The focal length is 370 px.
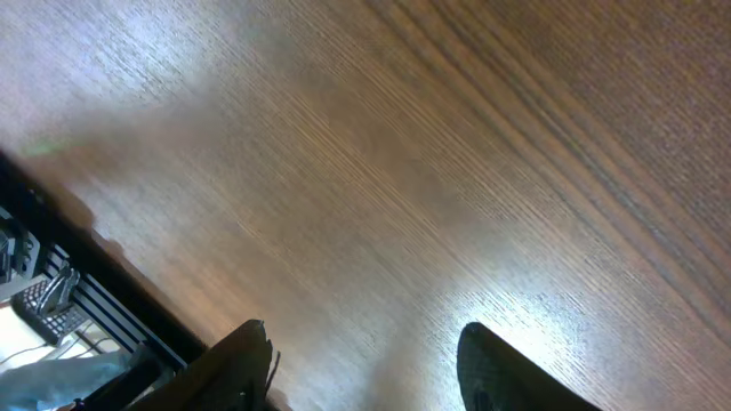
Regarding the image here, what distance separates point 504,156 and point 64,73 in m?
0.329

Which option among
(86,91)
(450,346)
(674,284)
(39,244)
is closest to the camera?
(674,284)

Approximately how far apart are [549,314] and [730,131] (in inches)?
4.95

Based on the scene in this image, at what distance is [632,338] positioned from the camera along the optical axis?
21.1 centimetres

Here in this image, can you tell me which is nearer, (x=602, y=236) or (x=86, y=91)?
(x=602, y=236)

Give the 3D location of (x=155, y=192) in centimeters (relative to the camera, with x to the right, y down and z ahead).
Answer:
(-16.7, -1.0, 29.9)

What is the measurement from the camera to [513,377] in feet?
0.212

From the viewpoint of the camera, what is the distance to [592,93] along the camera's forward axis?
17.6 cm

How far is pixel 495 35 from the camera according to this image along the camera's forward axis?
0.596ft

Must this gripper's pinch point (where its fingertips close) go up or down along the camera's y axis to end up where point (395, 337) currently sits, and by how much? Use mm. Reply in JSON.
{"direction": "down", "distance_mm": 62}

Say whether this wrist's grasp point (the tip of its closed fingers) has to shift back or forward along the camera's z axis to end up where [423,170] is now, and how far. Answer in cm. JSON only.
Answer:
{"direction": "forward", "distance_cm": 12.3}

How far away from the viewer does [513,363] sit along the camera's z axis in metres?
0.069

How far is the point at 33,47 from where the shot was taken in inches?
11.29

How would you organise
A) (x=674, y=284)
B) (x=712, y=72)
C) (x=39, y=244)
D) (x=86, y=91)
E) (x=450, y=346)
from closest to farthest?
(x=712, y=72) < (x=674, y=284) < (x=450, y=346) < (x=86, y=91) < (x=39, y=244)

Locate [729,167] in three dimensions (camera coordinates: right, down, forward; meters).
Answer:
(0.168, -0.017, 0.169)

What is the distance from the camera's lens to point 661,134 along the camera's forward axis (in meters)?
0.173

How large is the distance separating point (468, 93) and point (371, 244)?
112 mm

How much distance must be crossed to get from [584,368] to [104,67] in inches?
15.26

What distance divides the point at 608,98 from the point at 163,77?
0.887 ft

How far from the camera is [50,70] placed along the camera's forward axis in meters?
0.289

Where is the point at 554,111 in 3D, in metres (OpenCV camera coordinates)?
(0.096, -0.047, 0.184)

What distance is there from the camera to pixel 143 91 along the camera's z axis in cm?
26.7

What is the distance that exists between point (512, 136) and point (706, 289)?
0.127 meters

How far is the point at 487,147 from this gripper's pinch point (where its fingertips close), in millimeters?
142

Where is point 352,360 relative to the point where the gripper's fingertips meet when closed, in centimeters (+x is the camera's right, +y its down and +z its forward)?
(-0.8, 8.8, 19.7)

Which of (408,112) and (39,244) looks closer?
(408,112)
